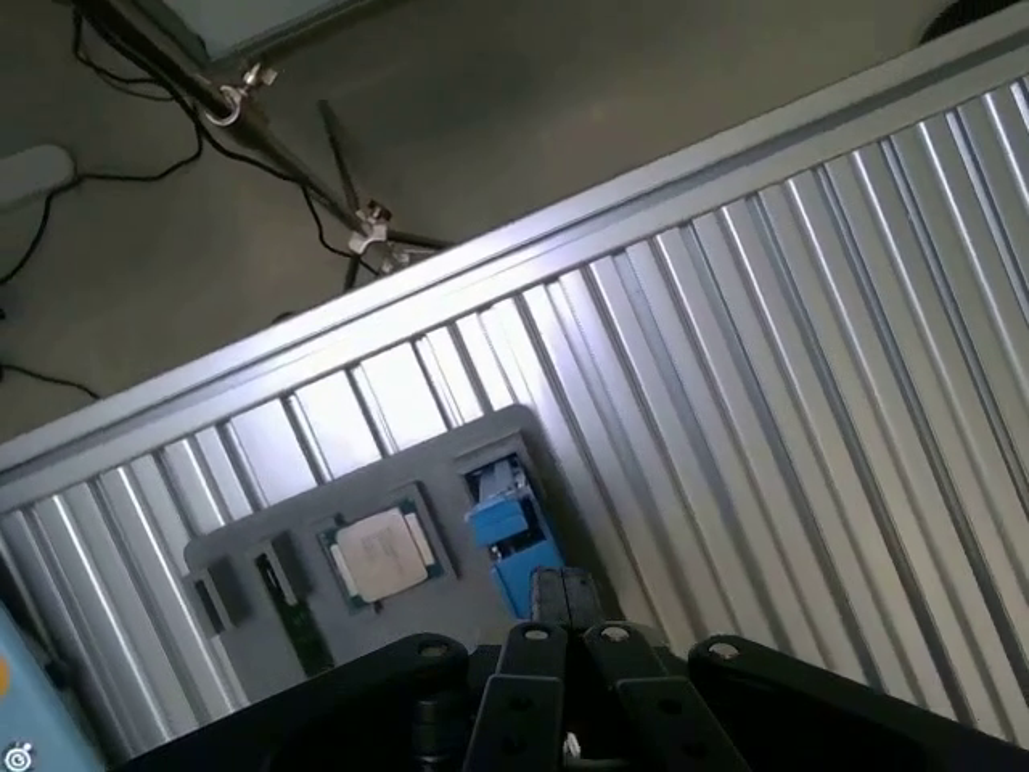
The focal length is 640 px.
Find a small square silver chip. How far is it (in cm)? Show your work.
Pixel: (380, 555)
Opposite edges: (340, 572), (424, 537)
Apparent size = √((424 − 340)² + (572 − 537)²) = 91 px
True size ≈ 4.9 cm
Distance from the camera = focal length × true size ÷ apparent size = 640 × 4.9 ÷ 91 = 34.5 cm
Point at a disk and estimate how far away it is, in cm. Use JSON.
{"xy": [504, 537], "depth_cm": 18.8}
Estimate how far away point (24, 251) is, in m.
1.166
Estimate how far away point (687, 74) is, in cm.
115.1
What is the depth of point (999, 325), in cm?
35.1
